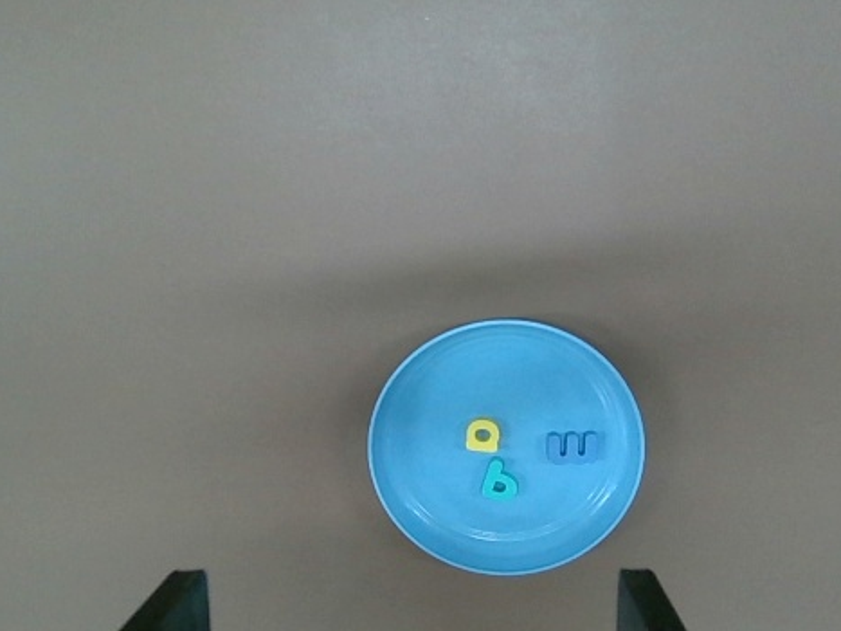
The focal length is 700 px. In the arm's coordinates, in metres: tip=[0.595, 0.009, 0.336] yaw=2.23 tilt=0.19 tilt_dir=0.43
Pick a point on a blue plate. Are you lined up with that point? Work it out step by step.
Blue plate: pixel (508, 435)
Spot straight below the gripper: (464, 280)
Offset right in the picture ≈ 0.031 m
Offset up in the picture ≈ -0.115 m
Picture right, in the arm's axes = (cos(yaw), sin(yaw)) = (cos(2.23), sin(2.23)) = (-0.612, 0.790)
Picture up, in the arm's axes = (-sin(yaw), cos(yaw)) = (-0.790, -0.612)
Move = offset right × picture right + offset up × picture up = 0.031 × (-0.612, 0.790) + (-0.115) × (-0.790, -0.612) = (0.072, 0.095) m
New position = tip + move = (0.595, 0.009) + (0.072, 0.095) = (0.667, 0.104) m
Distance to move = √(0.072² + 0.095²) = 0.119 m
Lined up (within 0.02 m)? 0.119 ≥ 0.02, so no
